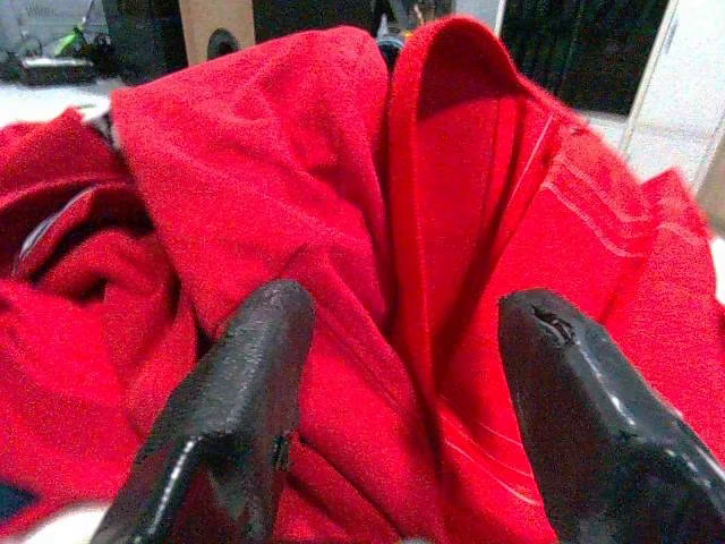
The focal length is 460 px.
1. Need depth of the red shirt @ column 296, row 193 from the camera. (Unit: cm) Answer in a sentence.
In camera coordinates, the red shirt @ column 296, row 193 has a depth of 11.7 centimeters.
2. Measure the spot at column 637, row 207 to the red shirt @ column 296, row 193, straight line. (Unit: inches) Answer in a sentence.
The spot at column 637, row 207 and the red shirt @ column 296, row 193 sit about 4.4 inches from each other.
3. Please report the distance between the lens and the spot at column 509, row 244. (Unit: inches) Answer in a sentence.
The spot at column 509, row 244 lies at roughly 5.2 inches from the camera.
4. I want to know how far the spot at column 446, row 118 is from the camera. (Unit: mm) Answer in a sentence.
In camera coordinates, the spot at column 446, row 118 has a depth of 141 millimeters.
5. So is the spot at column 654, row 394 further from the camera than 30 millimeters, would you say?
yes
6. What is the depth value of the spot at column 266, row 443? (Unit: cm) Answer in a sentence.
From where the picture was taken, the spot at column 266, row 443 is about 6.8 centimeters away.
